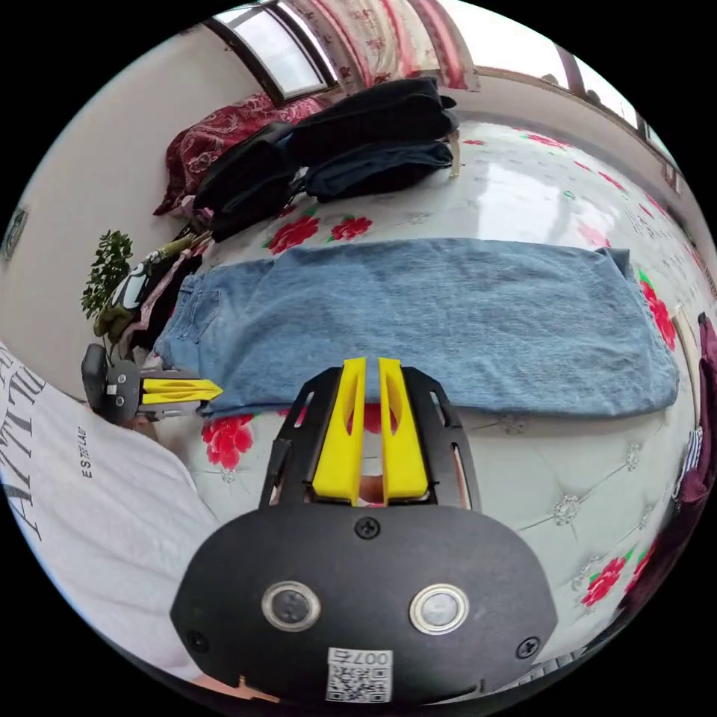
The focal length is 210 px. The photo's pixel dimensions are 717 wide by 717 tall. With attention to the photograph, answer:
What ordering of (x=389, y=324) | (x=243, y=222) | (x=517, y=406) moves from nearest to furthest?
1. (x=517, y=406)
2. (x=389, y=324)
3. (x=243, y=222)

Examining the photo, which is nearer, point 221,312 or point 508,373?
point 508,373

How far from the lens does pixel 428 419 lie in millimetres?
79

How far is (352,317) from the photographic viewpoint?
0.801 ft

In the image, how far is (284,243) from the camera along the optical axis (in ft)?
1.343

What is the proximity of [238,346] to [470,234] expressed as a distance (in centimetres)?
39.3

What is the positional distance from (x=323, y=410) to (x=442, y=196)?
1.474 ft

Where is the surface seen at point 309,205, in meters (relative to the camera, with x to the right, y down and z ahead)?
(-0.136, -0.426, 0.456)

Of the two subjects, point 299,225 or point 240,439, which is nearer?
point 240,439

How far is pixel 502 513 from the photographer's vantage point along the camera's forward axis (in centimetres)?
13.2

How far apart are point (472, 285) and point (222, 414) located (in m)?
0.382

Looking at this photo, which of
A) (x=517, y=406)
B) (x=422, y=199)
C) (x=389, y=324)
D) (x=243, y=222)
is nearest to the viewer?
(x=517, y=406)

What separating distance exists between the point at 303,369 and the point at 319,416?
6.53 inches

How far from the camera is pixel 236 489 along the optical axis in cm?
22.9

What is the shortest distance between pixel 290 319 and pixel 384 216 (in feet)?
0.869

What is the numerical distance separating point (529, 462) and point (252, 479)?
1.032 feet

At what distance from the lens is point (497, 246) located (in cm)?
23.1

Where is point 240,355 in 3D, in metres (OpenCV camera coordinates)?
(-0.179, -0.013, 0.285)

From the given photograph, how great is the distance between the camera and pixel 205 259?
604mm

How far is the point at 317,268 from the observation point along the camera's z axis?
295 millimetres

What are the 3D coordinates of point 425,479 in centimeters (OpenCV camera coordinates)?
(2.1, 3.7, 6.0)

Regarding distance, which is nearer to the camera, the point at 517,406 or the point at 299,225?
the point at 517,406

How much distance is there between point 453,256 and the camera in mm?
239
